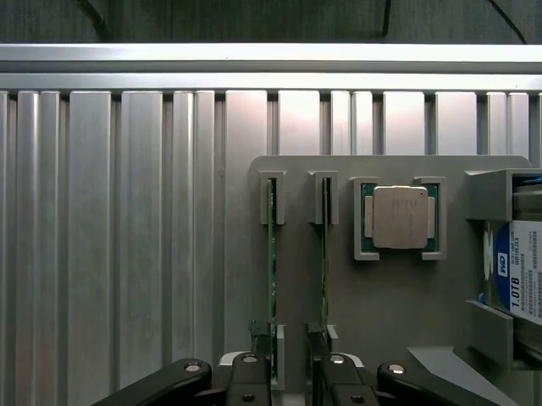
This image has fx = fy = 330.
Q1. Looking at this photo, what's the depth of the processor chip @ (400, 217), in cm?
A1. 22.8 centimeters

Q2. Tell me how far into the scene the blue label @ (504, 285) sits, measured from the camera. Measure in cm.
A2. 21.4 centimeters

Q3. Report the depth value at the holder plate @ (381, 304). Measure in cm.
A3. 24.2 centimeters

